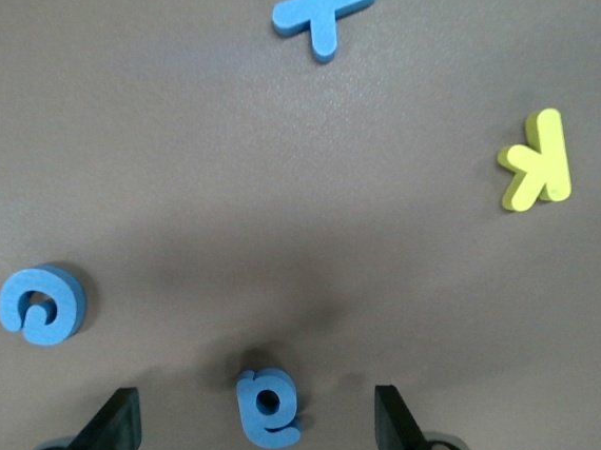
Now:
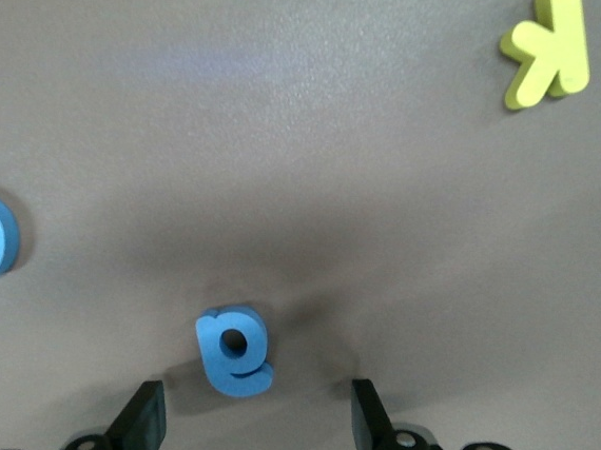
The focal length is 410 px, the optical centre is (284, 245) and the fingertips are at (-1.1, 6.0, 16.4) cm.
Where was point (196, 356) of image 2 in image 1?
[235, 414]
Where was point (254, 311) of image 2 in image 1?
[286, 373]
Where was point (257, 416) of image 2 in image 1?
out of view
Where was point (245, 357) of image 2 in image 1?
[278, 414]
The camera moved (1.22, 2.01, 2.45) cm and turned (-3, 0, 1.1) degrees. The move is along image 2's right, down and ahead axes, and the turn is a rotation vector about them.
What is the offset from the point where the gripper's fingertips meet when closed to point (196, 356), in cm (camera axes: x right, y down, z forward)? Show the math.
In image 1: (235, 414)
Lens distortion: small
Corrected for the turn = (235, 414) rotated by (3, 0, -1.1) degrees = (239, 390)
Disparity in x = 239 - 196 = 43 px
Pixels from centre = 239 - 284 = -45 px
Depth = (focal length * move right - pixels from centre * move ahead) / disparity = (410 * 1.22 - (-45) * 2.45) / 43 = (500.2 - (-110.25)) / 43 = 610.45 / 43 = 14.2 cm
Right of the camera = (x - centre x) * depth / focal length = (196 - 284) * 14.2 / 410 = -3.0 cm
Down from the camera = (y - centre y) * depth / focal length = (356 - 245) * 14.2 / 410 = 3.8 cm
From the fingertips = (right, down, depth) - fingertips = (-3.0, 3.8, 14.2) - (-1.1, 6.0, 16.4) = (-1.9, -2.2, -2.2) cm
Would closing now pinch that exact spot? no
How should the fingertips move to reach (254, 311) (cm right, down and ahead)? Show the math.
In image 1: (286, 373)
Lens distortion: small
Corrected for the turn = (286, 373) rotated by (3, 0, -1.1) degrees = (288, 350)
Disparity in y = 350 - 311 = 39 px
Pixels from centre = 350 - 245 = 105 px
Depth = (focal length * move down - pixels from centre * move ahead) / disparity = (410 * 2.01 - 105 * 2.45) / 39 = (824.1 - 257.25) / 39 = 566.85 / 39 = 14.5 cm
Right of the camera = (x - centre x) * depth / focal length = (254 - 284) * 14.5 / 410 = -1.1 cm
Down from the camera = (y - centre y) * depth / focal length = (311 - 245) * 14.5 / 410 = 2.3 cm
From the fingertips = (right, down, depth) - fingertips = (-1.1, 2.3, 14.5) - (-1.1, 6.0, 16.4) = (0.0, -3.7, -1.9) cm
Would closing now pinch that exact spot? no
